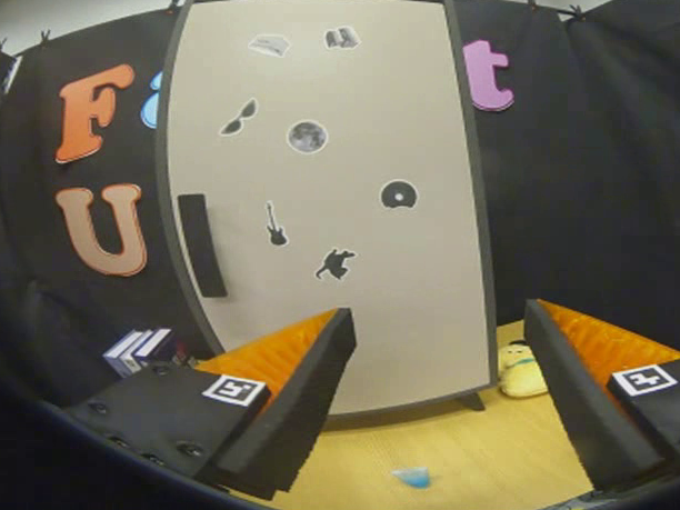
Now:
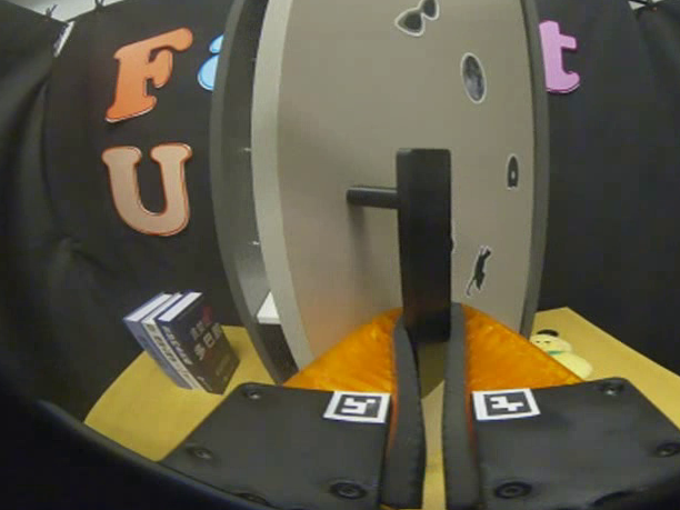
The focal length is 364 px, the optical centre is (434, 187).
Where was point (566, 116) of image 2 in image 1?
[501, 133]
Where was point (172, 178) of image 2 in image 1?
[125, 218]
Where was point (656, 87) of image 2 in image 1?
[589, 95]
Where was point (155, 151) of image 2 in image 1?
[105, 192]
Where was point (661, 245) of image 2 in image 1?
[612, 246]
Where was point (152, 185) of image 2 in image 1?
[107, 226]
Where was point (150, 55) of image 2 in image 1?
[94, 92]
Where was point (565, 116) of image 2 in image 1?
[499, 133]
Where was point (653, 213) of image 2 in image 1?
[600, 217]
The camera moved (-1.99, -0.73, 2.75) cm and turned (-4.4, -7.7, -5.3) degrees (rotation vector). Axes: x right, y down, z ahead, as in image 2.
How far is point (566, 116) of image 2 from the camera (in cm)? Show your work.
Match in image 1: (501, 133)
Lens distortion: too large to triangulate
Depth by eye ≈ 99.0 cm
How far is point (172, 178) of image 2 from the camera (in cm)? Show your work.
Match in image 1: (125, 218)
Lens distortion: too large to triangulate
Depth by eye ≈ 76.9 cm
